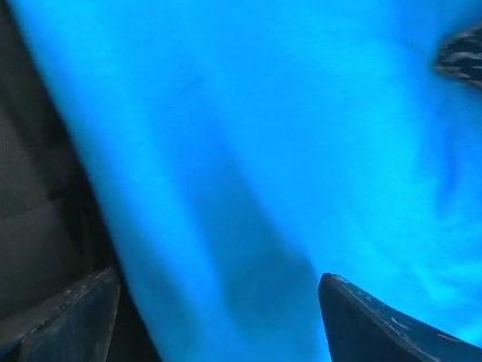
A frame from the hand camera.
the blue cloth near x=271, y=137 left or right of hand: Right
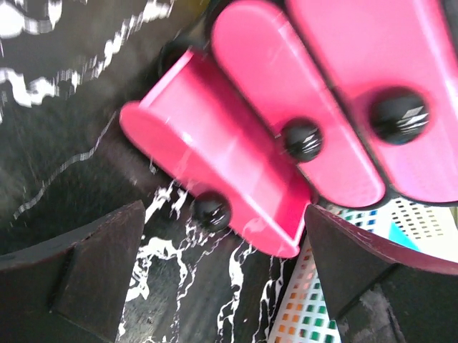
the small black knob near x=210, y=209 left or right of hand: Left
